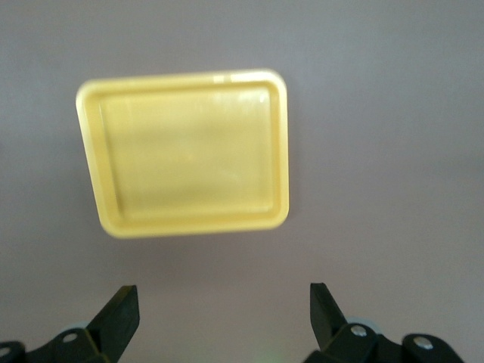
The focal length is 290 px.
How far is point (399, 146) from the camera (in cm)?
51.5
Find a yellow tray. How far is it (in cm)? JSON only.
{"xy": [185, 150], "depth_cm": 51.0}
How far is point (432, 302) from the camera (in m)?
0.609
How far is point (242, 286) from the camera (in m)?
0.588
